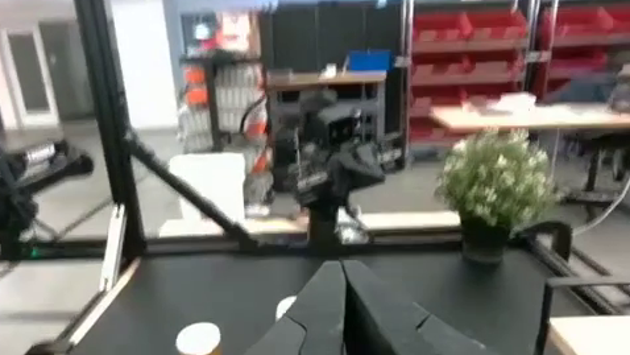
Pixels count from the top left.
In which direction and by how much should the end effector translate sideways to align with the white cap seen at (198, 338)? Maybe 119 mm left.
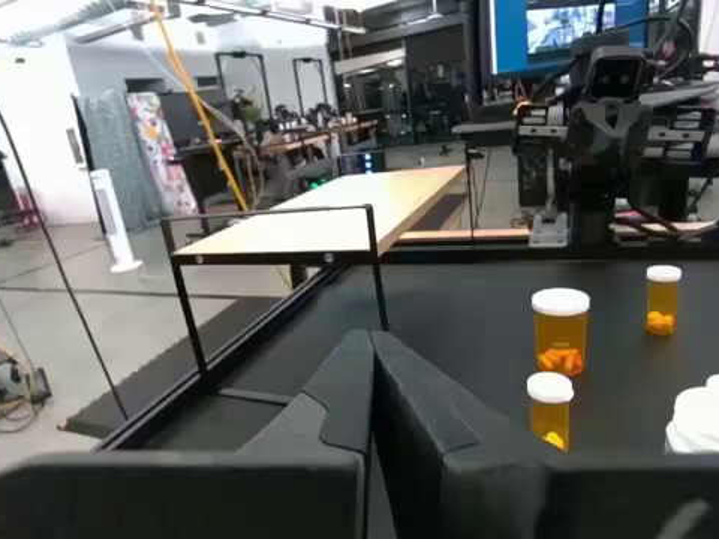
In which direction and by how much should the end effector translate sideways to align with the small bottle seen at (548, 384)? Maybe 137 mm right.
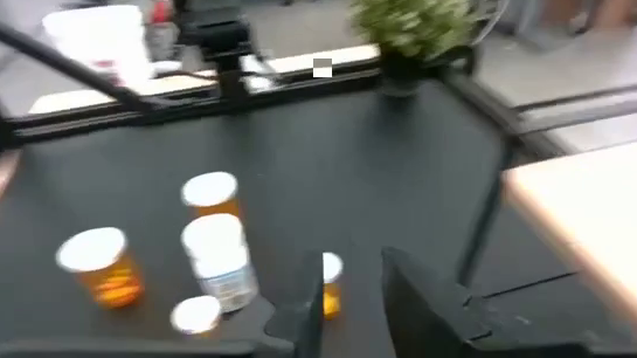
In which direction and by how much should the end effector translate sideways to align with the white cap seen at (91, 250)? Maybe 205 mm left.
